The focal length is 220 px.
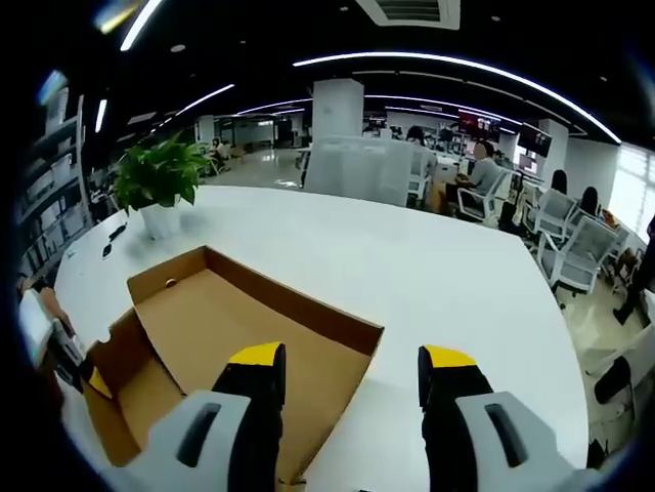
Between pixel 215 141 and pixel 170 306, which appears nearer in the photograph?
pixel 170 306

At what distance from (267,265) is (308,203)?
39.0 centimetres

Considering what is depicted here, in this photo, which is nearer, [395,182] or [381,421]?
[381,421]

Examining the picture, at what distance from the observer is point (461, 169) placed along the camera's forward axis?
235.5cm

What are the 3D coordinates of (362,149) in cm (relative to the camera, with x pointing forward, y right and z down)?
(81.9, 8.3, -41.8)

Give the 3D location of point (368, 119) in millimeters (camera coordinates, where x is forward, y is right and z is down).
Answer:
(4569, 642, -3211)

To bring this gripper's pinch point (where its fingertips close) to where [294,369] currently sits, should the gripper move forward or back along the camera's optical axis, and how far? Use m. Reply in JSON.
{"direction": "forward", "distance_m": 0.051}

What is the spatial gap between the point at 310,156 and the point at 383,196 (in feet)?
1.267

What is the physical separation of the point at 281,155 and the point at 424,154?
388.2 centimetres

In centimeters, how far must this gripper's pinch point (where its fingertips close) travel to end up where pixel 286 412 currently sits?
9.7

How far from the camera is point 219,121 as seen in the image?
14.934 ft

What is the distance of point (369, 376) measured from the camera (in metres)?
0.243

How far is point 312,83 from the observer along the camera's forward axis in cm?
419.0

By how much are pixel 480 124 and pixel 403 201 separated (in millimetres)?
2632

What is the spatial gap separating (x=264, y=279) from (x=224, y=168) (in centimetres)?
576.3

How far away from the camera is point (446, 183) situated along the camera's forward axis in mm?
2140

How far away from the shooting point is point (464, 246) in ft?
1.742

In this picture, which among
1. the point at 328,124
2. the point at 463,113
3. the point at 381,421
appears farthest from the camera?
the point at 328,124

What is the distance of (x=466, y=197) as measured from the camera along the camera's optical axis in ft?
6.389

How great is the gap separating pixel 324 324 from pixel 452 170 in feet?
9.274

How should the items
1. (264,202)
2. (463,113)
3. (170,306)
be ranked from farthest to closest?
(463,113) → (264,202) → (170,306)

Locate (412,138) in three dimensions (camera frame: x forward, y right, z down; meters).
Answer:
(2.249, 0.843, -1.339)

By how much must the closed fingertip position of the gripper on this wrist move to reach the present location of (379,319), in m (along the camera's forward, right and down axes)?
(0.201, 0.047, 0.054)

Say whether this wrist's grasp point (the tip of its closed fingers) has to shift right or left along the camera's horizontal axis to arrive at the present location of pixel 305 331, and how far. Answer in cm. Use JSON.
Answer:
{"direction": "left", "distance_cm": 5.3}

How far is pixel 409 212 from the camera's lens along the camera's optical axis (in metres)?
0.719

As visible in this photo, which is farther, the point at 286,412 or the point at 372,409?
the point at 372,409

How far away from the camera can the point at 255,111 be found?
4.648 metres
